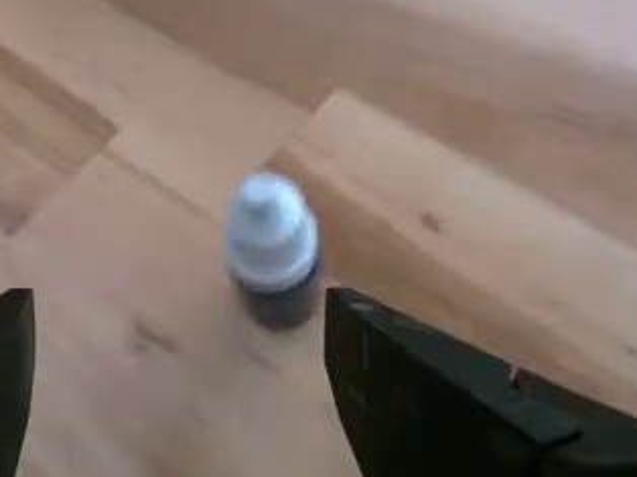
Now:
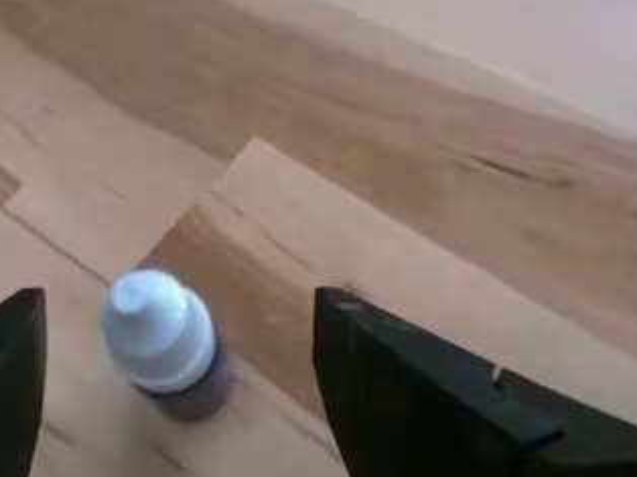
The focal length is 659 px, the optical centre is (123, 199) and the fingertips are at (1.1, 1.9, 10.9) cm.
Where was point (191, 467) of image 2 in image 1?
[282, 367]
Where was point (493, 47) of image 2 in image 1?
[561, 11]
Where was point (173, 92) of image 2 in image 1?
[259, 49]
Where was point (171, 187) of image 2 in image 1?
[259, 132]
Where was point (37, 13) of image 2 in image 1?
out of view
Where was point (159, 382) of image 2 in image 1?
[265, 277]
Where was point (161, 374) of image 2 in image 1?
[270, 268]
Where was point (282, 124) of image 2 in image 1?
[363, 78]
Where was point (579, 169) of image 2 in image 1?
out of view
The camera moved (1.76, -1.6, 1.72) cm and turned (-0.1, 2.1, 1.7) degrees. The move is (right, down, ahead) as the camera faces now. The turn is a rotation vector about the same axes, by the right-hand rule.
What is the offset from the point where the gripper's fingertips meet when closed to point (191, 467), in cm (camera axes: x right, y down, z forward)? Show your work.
Match in image 1: (282, 367)
Lens distortion: small
Corrected for the turn = (282, 367) rotated by (0.1, -2.1, -1.7) degrees = (261, 360)
Disparity in y = 360 − 467 = -107 px
Pixels from centre = 360 − 199 = 161 px
Depth = (focal length × move down − pixels from centre × move ahead) ÷ disparity = (659 × (-1.6) − 161 × 1.72) ÷ (-107) = (-1054.4 − 276.92) ÷ (-107) = -1331.32 ÷ (-107) = 12.4 cm
Right of the camera = (x − centre x) × depth ÷ focal length = (191 − 123) × 12.4 ÷ 659 = 1.3 cm
Down from the camera = (y − centre y) × depth ÷ focal length = (467 − 199) × 12.4 ÷ 659 = 5.0 cm
Offset = (right, down, depth) − fingertips = (1.3, 5.0, 12.4) − (1.1, 1.9, 10.9) = (0.2, 3.1, 1.5) cm
Between the fingers? no
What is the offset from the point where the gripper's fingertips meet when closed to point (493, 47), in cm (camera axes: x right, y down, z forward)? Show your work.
Match in image 1: (561, 11)
Lens distortion: small
Corrected for the turn = (561, 11) rotated by (0.1, -2.1, -1.7) degrees = (522, 2)
Disparity in y = 2 − 47 = -45 px
Pixels from centre = 2 − 199 = -197 px
Depth = (focal length × move down − pixels from centre × move ahead) ÷ disparity = (659 × (-1.6) − (-197) × 1.72) ÷ (-45) = (-1054.4 − (-338.84)) ÷ (-45) = -715.56 ÷ (-45) = 15.9 cm
Right of the camera = (x − centre x) × depth ÷ focal length = (493 − 123) × 15.9 ÷ 659 = 8.9 cm
Down from the camera = (y − centre y) × depth ÷ focal length = (47 − 199) × 15.9 ÷ 659 = -3.7 cm
Offset = (right, down, depth) − fingertips = (8.9, -3.7, 15.9) − (1.1, 1.9, 10.9) = (7.8, -5.6, 5.0) cm
Between the fingers? no
